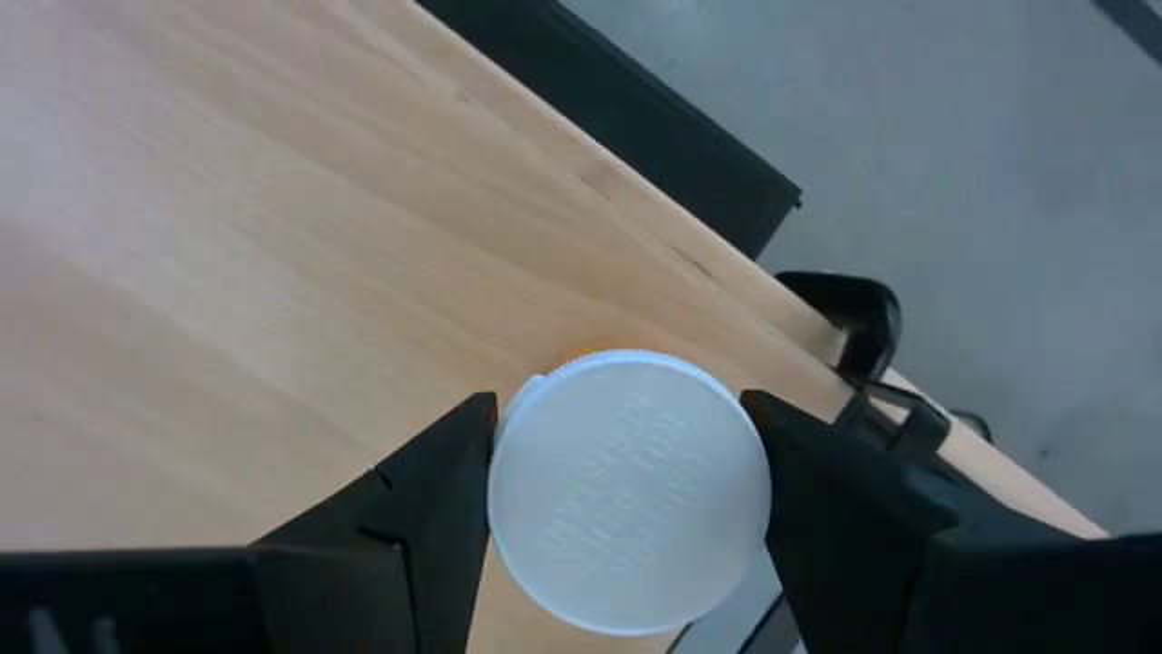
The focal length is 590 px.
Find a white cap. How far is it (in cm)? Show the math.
Location: (625, 491)
Edges: (487, 492), (770, 492)
Size in pixels = 770 - 487 = 283 px
Actual size ≈ 4.2 cm
Depth = focal length × actual size / size in pixels = 590 × 4.2 / 283 = 8.8 cm
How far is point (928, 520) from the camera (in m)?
0.062
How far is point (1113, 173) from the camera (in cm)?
122.2
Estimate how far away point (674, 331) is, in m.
0.156
